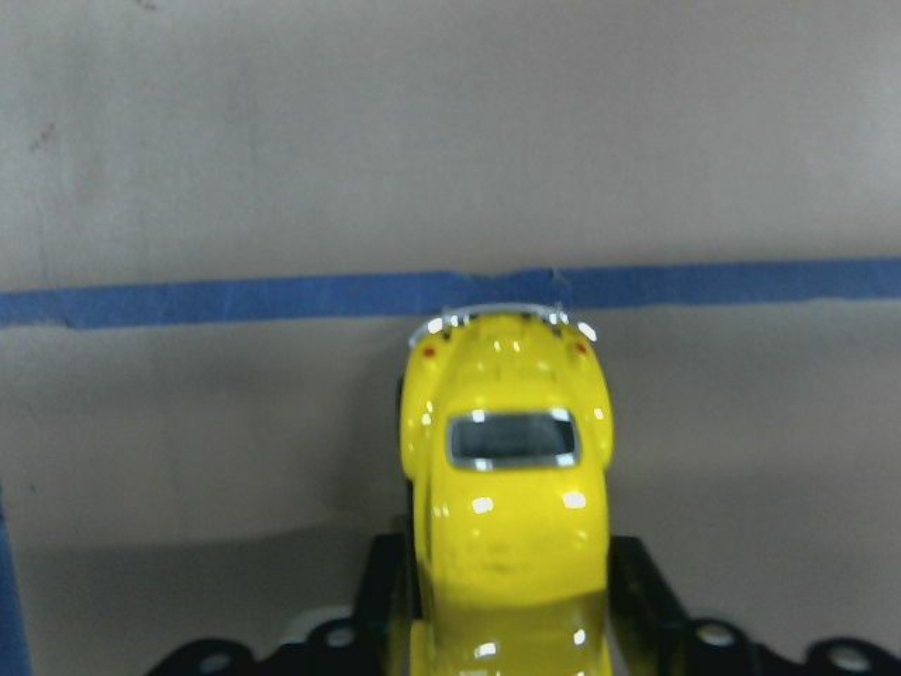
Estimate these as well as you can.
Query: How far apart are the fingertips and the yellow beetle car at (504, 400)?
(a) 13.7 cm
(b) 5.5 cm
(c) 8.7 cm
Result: b
